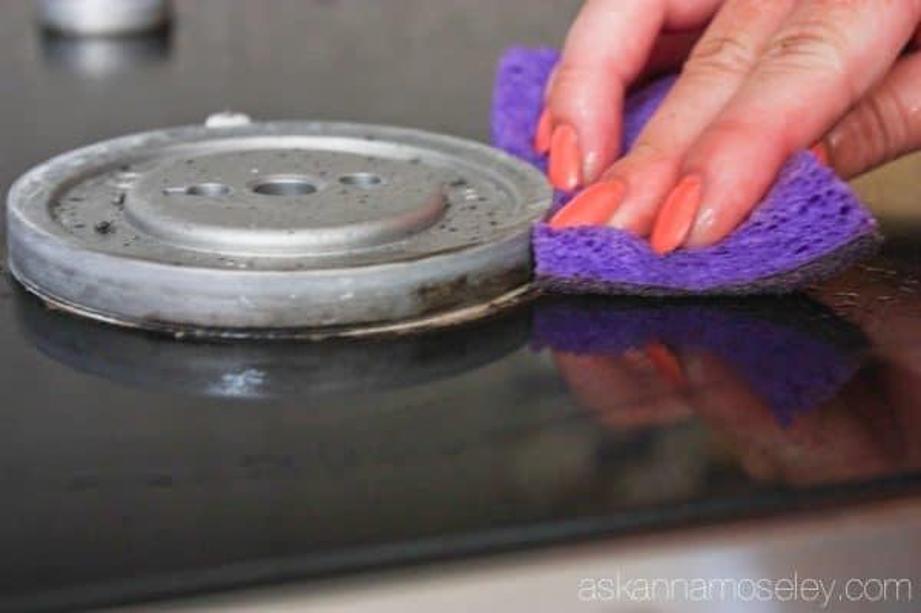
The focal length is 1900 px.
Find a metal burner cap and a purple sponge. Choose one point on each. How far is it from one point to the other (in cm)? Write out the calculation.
Metal burner cap: pixel (275, 228), depth ≈ 36.4 cm
Purple sponge: pixel (739, 263), depth ≈ 37.3 cm
Gap across the image ≈ 9.1 cm
Depth gap = 37.3 − 36.4 = 0.9 cm
Total distance = √(gap across the image² + depth gap²) = √(9.1² + 0.9²) = 9.1 cm
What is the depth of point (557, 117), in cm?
45.4
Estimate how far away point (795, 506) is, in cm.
28.1
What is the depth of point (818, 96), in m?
0.411
